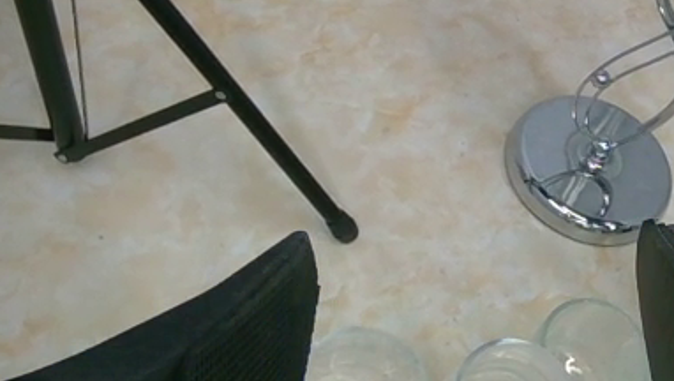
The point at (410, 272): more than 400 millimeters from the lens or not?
yes

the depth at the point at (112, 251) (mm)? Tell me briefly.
The z-distance from the camera to the point at (112, 251) is 553 millimeters.

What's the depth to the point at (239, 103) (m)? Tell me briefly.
The point at (239, 103) sits 0.473 meters from the camera.

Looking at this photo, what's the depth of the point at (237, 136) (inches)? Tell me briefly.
The camera sees the point at (237, 136) at a depth of 24.2 inches.

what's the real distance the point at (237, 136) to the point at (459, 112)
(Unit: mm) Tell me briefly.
The Euclidean distance from the point at (237, 136) to the point at (459, 112) measures 187 millimeters.

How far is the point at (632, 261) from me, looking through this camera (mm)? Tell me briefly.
The camera is separated from the point at (632, 261) by 588 millimeters.

